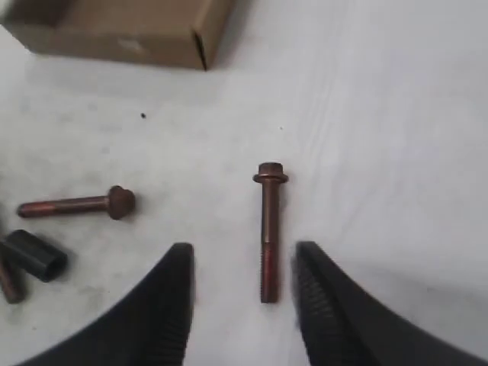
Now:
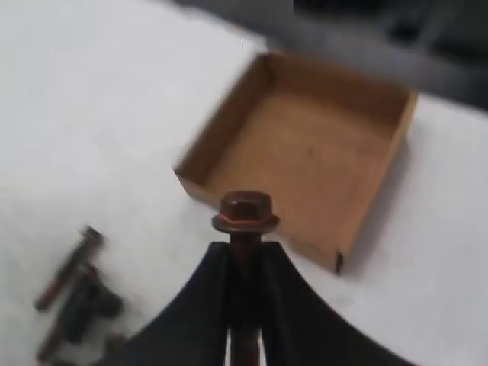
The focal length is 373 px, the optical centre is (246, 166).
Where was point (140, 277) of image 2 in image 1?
[16, 169]
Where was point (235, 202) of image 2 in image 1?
moved
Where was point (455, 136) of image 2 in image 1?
out of view
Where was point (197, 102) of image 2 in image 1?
out of view
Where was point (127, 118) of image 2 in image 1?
out of view
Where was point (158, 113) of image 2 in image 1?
out of view
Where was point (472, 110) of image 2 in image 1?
out of view
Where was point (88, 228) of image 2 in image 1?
out of view
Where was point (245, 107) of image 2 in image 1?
out of view
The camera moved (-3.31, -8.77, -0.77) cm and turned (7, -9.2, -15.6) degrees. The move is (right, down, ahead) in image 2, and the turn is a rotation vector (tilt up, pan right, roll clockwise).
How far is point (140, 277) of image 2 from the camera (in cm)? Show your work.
Match in image 1: (16, 169)
Lens distortion: small
Corrected for the turn = (16, 169) rotated by (-7, 9.2, 15.6) degrees = (92, 163)
Disparity in y = 163 − 277 = -114 px
Pixels from centre = 163 − 166 = -3 px
Depth = (focal length × move down − pixels from centre × move ahead) / disparity = (373 × (-8.77) − (-3) × (-0.77)) / (-114) = (-3271.21 − 2.31) / (-114) = -3273.52 / (-114) = 28.7 cm
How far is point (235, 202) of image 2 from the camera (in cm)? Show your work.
Match in image 1: it moved, so can't triangulate
Depth ≈ 11.0 cm
